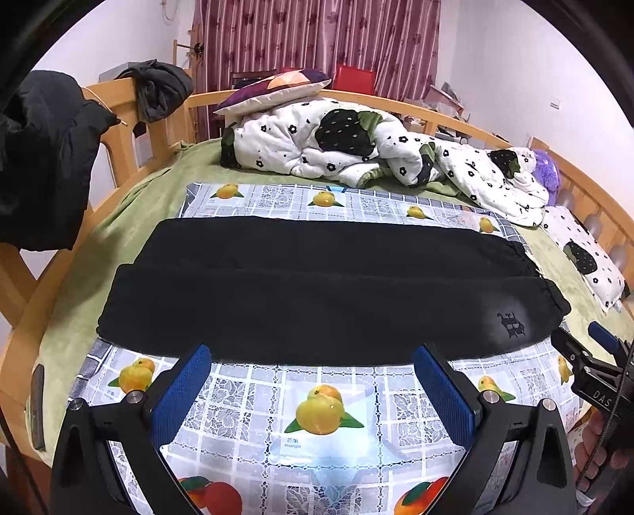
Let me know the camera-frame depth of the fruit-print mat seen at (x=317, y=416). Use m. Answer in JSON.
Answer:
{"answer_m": 0.242}
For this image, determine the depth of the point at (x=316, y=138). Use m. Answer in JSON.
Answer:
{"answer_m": 0.620}
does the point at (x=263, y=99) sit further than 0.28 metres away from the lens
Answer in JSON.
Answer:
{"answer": true}
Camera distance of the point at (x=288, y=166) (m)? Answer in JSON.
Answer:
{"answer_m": 0.676}
